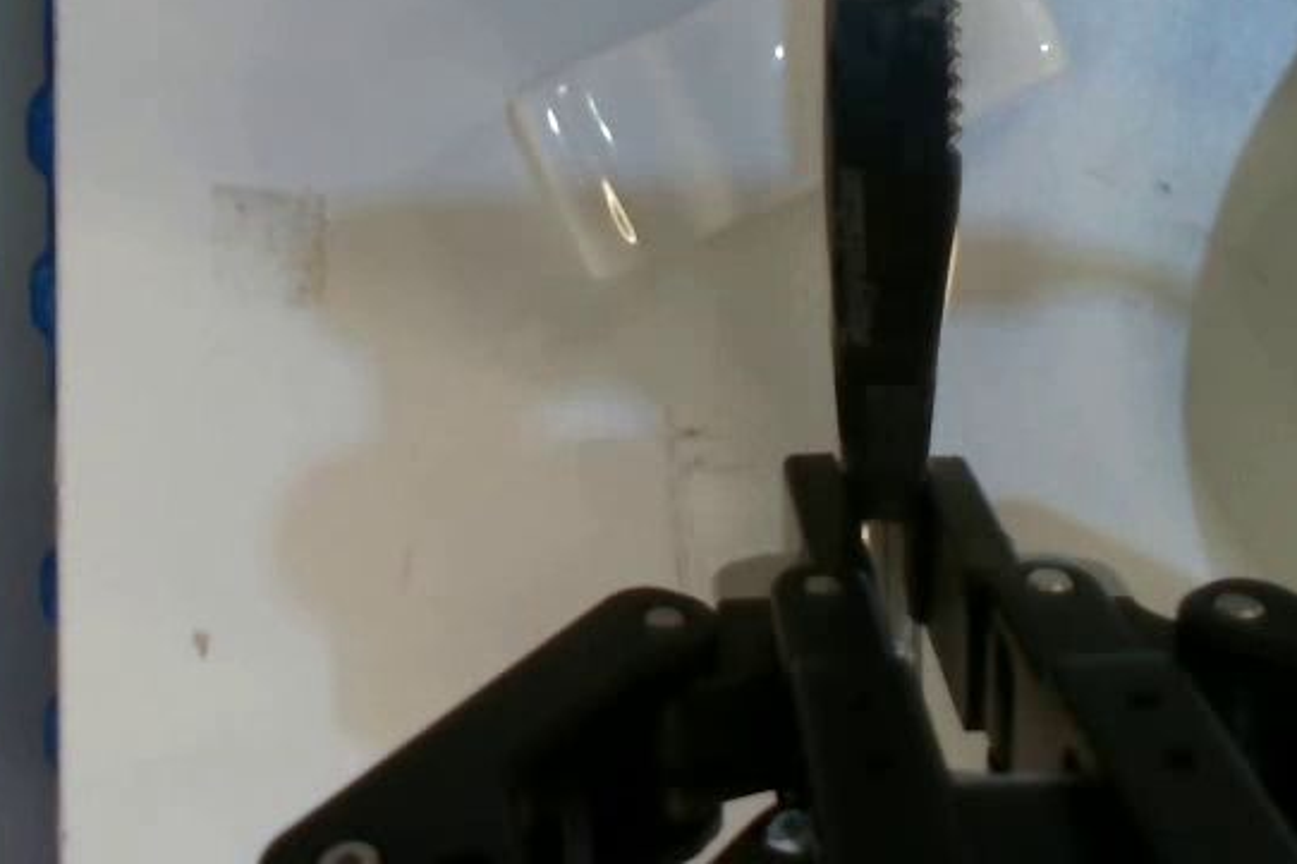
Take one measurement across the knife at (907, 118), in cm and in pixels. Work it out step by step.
True size ~ 1.3 cm
Edges: (826, 118), (955, 118)
Size in the image = 955 - 826 = 129 px
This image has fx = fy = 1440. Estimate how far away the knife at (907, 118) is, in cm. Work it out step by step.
Distance from the camera = focal length * true size / size in the image = 1440 * 1.3 / 129 = 14.5 cm
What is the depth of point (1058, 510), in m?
0.217
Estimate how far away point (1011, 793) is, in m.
0.105
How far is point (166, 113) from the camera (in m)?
0.234
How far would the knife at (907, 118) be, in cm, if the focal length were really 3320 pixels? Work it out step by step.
Distance from the camera = focal length * true size / size in the image = 3320 * 1.3 / 129 = 33.5 cm
